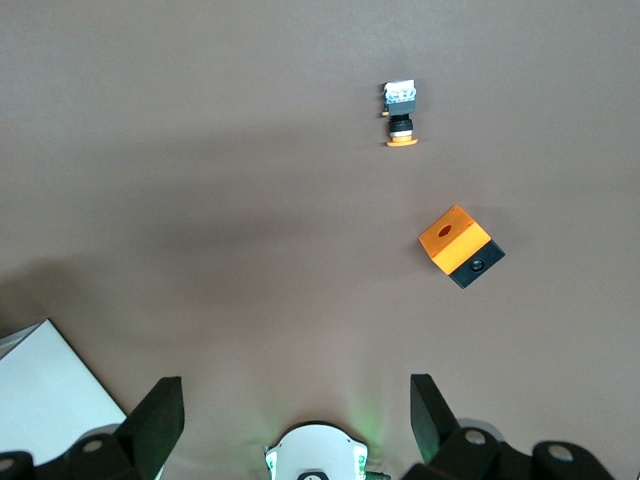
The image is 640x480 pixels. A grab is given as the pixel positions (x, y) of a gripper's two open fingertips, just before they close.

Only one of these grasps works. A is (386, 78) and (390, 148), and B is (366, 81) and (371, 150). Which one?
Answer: A

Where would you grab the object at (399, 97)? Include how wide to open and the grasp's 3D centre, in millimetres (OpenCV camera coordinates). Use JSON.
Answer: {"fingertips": [[374, 115], [419, 110]], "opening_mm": 56, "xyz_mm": [93, -161, 484]}

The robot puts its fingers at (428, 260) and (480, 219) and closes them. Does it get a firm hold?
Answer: Yes

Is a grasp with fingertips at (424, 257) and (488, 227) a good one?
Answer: Yes

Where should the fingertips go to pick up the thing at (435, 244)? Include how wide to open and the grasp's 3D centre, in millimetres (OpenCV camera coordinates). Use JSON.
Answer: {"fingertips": [[441, 273], [480, 219]], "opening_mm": 89, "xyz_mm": [184, 7, 514]}

